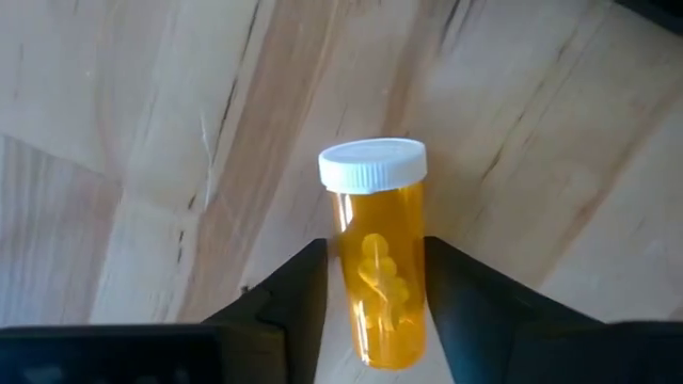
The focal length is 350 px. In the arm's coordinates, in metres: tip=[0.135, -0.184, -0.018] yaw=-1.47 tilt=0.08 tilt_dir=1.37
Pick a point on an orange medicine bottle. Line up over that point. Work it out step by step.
Orange medicine bottle: at (378, 261)
Going straight down, the gripper lands at: (381, 251)
Error right in the image ≈ -0.001 m
Error up in the image ≈ 0.006 m, ignoring height (the point only appears below the landing spot because of the viewpoint)
Image right, in the arm's axes = (cos(yaw), sin(yaw)) = (cos(-1.47), sin(-1.47)) = (0.101, -0.995)
Image up, in the arm's axes = (-sin(yaw), cos(yaw)) = (0.995, 0.101)
Move = error right · image right + error up · image up = -0.001 · (0.101, -0.995) + 0.006 · (0.995, 0.101) = (0.006, 0.002) m
Target = tip + move = (0.135, -0.184) + (0.006, 0.002) = (0.141, -0.182) m
Length of the move = √(0.006² + 0.002²) = 0.006 m
Already lined up (within 0.02 m)? 0.006 < 0.02, so yes
